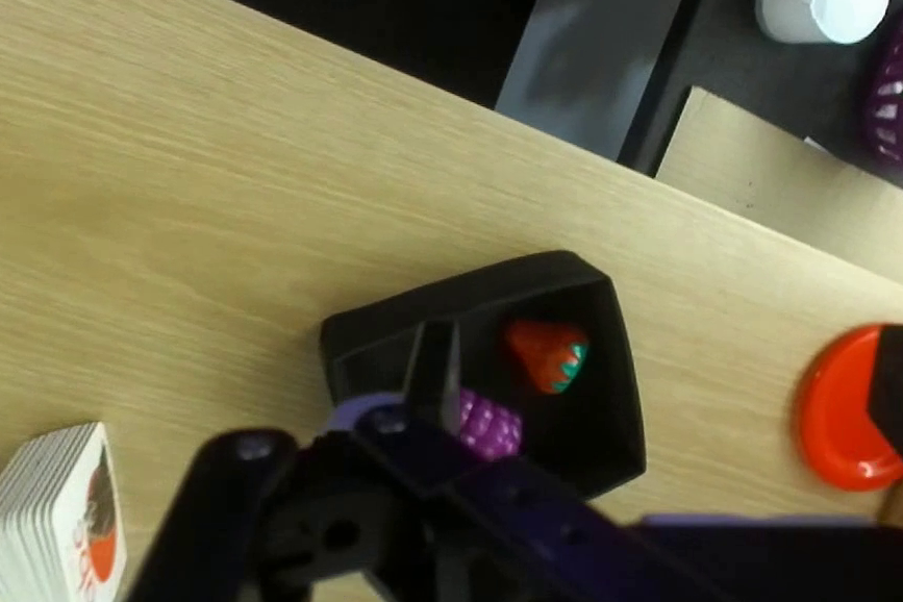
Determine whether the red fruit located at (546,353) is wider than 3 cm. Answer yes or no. yes
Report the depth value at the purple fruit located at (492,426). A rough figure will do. approximately 46 cm
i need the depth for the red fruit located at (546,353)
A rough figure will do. approximately 46 cm
